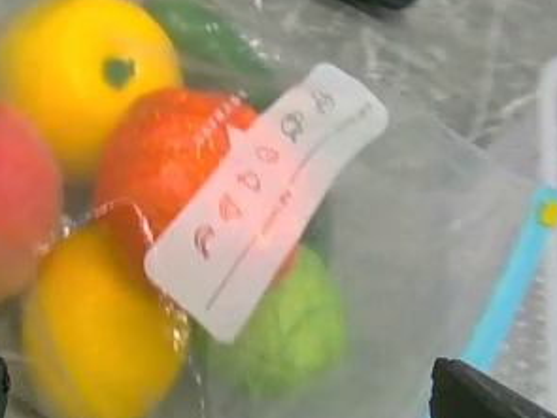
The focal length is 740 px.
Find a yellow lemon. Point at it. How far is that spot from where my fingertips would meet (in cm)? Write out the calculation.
Where the fingertips would meet: at (217, 372), depth ≈ 14.9 cm
Yellow lemon: at (104, 345), depth ≈ 26.0 cm
Ahead = object depth - fingertip depth = 26.0 - 14.9 = 11.1 cm
Right of the fingertips ≈ -4.4 cm
Down from the fingertips ≈ 0.3 cm
Straight-line distance = √(ahead² + right² + down²) = √(11.1² + (-4.4)² + 0.3²) = 11.9 cm
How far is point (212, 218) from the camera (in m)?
0.24
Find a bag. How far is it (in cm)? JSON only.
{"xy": [221, 252], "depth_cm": 23.8}
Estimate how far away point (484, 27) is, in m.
0.57
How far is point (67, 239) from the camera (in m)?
0.27
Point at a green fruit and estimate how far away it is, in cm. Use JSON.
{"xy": [214, 53], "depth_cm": 31.5}
